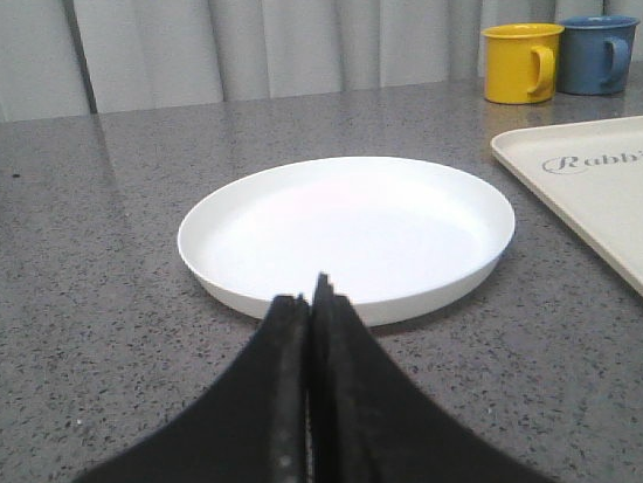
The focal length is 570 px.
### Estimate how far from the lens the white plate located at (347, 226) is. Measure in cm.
around 35.9 centimetres

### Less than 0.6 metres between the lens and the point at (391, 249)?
yes

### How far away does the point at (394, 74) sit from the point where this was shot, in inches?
around 27.3 inches

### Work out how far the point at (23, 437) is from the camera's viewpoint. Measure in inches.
around 8.7 inches

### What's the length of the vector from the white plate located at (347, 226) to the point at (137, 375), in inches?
around 6.3 inches

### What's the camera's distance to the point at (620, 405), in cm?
around 21.2 centimetres

